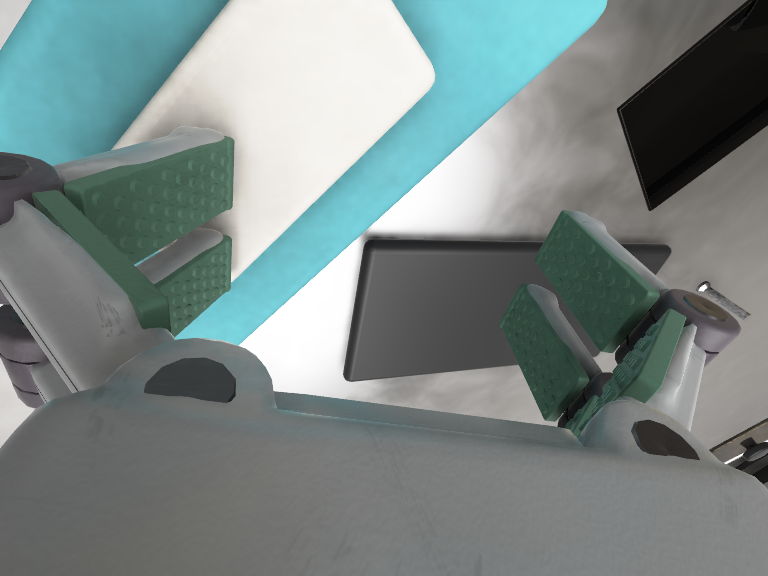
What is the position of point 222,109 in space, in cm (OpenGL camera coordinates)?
(-4.2, 4.7, -10.0)

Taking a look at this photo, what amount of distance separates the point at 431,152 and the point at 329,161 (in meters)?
0.041

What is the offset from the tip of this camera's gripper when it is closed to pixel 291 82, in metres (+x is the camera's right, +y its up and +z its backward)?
(-0.022, 0.039, 0.028)

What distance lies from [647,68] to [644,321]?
225 millimetres

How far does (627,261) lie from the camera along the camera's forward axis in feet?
0.326

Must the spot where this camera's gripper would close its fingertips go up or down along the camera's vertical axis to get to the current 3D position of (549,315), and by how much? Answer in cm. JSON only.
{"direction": "down", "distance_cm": 2.4}

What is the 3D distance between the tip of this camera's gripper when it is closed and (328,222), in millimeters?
25

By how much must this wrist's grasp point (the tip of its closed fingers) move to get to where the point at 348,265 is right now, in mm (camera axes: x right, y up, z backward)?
(-23, 0, -140)

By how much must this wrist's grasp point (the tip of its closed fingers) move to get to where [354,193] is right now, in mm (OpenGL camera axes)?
(-9, 19, -10)

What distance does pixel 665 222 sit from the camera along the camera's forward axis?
1.072ft

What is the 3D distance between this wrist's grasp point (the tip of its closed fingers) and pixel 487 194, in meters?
0.160

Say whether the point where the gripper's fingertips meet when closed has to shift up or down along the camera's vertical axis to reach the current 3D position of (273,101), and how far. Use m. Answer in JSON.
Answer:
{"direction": "up", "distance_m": 0.034}

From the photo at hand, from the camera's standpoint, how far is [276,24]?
9.2 centimetres

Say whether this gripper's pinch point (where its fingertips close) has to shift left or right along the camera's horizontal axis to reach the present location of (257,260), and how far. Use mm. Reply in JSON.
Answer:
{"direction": "left", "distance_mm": 46}

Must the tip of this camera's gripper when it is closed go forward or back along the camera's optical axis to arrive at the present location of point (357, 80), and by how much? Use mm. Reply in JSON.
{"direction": "back", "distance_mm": 24}

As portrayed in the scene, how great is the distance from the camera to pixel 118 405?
1.30 inches

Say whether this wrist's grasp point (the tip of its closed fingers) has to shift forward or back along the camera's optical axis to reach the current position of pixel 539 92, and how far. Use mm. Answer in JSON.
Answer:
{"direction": "forward", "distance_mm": 99}

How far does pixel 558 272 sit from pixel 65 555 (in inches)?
4.91

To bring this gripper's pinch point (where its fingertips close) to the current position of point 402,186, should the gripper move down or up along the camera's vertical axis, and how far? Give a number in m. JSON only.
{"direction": "up", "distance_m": 0.022}

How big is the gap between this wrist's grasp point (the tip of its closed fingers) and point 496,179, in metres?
0.160
